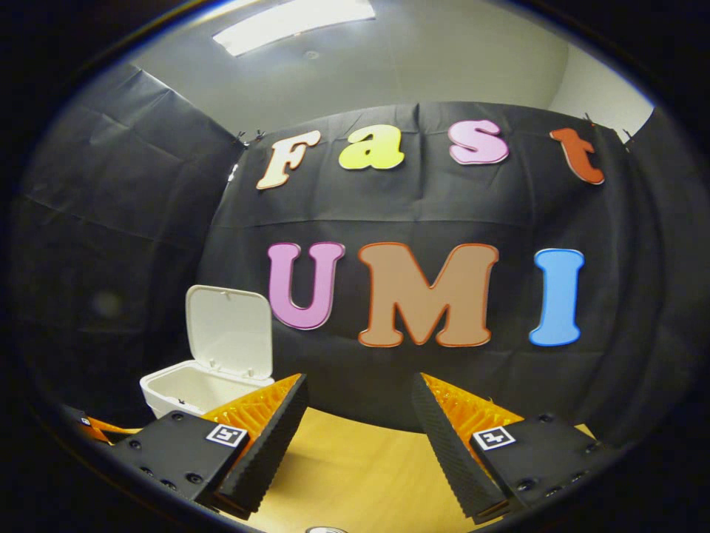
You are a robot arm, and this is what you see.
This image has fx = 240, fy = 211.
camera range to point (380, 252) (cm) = 62.9
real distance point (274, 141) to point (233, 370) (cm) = 107.5
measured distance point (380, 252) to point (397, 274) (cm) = 8.1
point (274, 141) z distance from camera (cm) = 96.6
